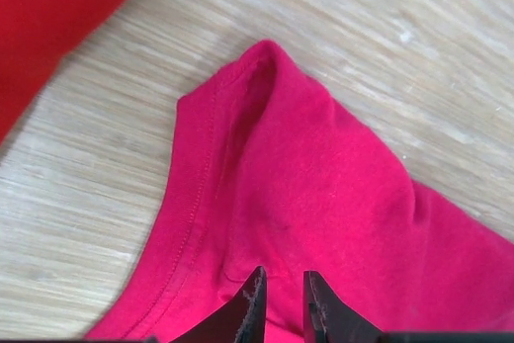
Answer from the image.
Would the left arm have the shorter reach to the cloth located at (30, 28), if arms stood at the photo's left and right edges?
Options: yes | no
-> yes
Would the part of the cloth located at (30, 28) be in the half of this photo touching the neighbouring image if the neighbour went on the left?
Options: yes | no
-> yes
